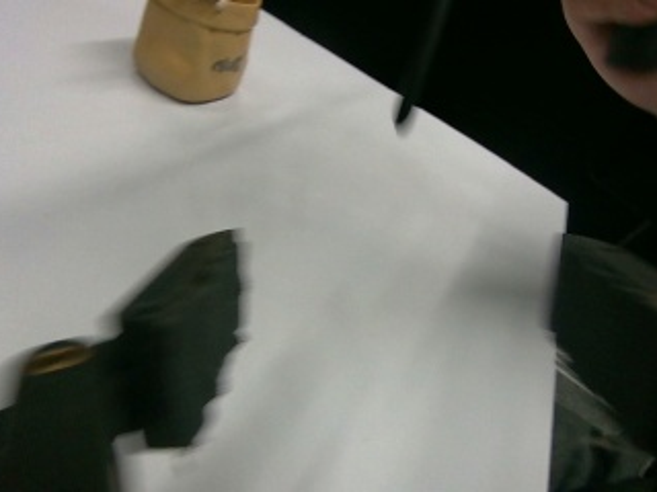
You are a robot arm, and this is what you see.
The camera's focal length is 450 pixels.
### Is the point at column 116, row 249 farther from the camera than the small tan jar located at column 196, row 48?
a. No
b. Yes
a

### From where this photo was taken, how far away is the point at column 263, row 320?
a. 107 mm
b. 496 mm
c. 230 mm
c

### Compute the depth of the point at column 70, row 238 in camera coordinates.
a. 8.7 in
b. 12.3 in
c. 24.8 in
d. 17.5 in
a

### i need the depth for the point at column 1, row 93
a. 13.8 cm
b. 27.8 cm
b

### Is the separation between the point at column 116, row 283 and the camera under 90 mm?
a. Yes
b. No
b

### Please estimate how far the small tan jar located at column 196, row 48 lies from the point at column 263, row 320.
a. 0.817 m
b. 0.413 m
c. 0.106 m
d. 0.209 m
d

